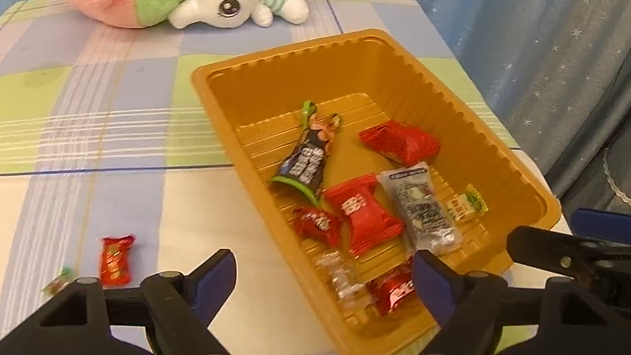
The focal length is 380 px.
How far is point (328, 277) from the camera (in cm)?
27.0
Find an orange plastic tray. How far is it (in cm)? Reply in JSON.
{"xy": [364, 77], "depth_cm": 40.9}
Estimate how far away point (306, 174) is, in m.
0.311
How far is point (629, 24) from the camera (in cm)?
77.2
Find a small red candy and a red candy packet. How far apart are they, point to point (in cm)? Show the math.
Small red candy: at (372, 224), depth ≈ 28.6 cm
Red candy packet: at (313, 222), depth ≈ 28.6 cm
Offset in the image plane ≈ 4.5 cm
Depth offset = 28.6 − 28.6 = 0.0 cm
Distance = √(offset in the image plane² + depth offset²) = √(4.5² + 0.0²) = 4.5 cm
